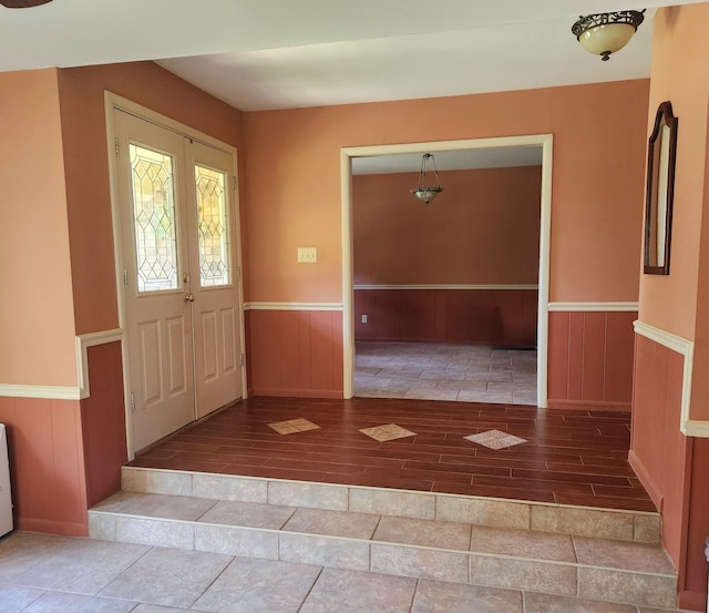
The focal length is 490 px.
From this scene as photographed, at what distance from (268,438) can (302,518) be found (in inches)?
32.6

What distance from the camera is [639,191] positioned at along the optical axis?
344cm

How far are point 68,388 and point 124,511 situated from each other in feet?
2.22

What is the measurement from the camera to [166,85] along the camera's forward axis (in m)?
3.08

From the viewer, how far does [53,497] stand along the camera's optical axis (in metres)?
2.50

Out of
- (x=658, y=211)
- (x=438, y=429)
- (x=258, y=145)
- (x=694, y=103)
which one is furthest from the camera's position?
(x=258, y=145)

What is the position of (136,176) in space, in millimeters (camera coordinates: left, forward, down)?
(1265, 2869, -753)

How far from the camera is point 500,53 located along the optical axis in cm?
290

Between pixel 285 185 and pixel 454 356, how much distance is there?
2.98 m

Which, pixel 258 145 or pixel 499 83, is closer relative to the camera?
pixel 499 83

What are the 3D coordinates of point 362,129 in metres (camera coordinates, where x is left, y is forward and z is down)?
(-0.06, 3.84, -1.38)

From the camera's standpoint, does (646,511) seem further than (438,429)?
No

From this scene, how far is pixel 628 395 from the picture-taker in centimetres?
358

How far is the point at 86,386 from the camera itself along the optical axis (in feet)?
8.04

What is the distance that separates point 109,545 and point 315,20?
8.26ft

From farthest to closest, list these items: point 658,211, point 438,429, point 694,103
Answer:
point 438,429, point 658,211, point 694,103

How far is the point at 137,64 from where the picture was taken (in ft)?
9.25

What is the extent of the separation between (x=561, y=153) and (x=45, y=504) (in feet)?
12.6

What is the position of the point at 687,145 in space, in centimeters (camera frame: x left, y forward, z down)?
(-131, 194, -63)

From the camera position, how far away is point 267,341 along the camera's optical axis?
419 centimetres

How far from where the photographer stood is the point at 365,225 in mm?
7086

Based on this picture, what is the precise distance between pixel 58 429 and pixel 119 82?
1855 millimetres

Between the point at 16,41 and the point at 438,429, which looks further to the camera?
the point at 438,429
